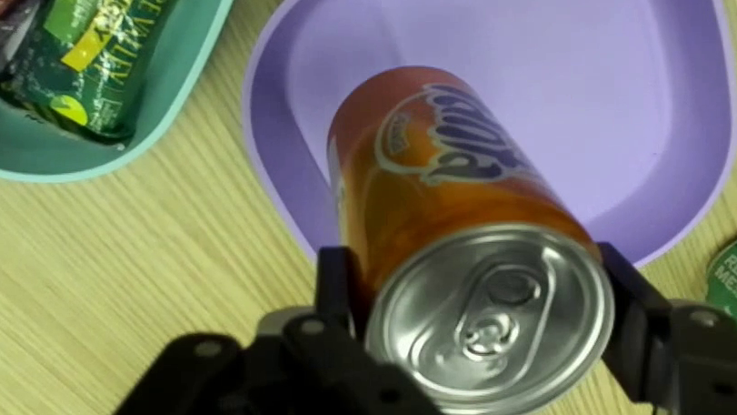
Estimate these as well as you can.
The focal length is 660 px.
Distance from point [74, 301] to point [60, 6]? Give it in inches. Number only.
6.2

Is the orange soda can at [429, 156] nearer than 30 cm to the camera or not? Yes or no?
Yes.

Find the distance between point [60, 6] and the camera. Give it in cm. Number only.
22.7

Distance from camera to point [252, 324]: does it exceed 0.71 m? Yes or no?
No.

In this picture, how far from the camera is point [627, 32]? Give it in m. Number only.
0.279

